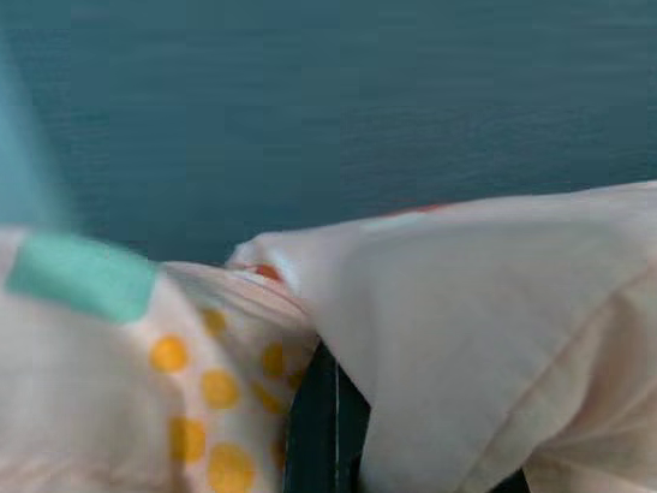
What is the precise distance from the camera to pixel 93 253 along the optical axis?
0.276 feet

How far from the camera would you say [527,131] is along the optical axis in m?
0.170

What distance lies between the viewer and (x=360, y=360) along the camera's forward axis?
0.071m

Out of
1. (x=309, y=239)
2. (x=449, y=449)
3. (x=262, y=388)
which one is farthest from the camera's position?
(x=309, y=239)

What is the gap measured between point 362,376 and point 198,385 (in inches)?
1.08

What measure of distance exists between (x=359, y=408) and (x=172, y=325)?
3.5 cm

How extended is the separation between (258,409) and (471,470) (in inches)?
1.36

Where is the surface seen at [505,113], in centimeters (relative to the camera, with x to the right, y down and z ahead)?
(6.2, -4.6, 16.7)

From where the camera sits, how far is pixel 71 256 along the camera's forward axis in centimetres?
8.2

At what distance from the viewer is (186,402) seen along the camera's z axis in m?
0.078

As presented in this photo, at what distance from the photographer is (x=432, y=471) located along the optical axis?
0.061 metres

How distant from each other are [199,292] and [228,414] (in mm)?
23

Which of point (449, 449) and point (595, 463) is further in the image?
point (595, 463)

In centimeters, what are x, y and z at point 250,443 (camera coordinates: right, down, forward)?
(-1.2, 3.0, 7.6)

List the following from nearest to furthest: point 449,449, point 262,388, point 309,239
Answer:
point 449,449 < point 262,388 < point 309,239

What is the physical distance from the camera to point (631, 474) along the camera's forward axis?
0.085m

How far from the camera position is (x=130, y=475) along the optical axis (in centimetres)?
7.1

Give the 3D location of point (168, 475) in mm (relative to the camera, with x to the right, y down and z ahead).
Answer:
(-24, 34, 74)

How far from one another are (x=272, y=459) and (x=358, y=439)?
0.057 ft

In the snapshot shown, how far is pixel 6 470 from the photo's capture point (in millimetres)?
66

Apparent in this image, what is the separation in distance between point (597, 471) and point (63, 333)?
3.64 inches

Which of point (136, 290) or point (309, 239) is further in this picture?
point (309, 239)

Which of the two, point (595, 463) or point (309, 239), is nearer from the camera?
point (595, 463)
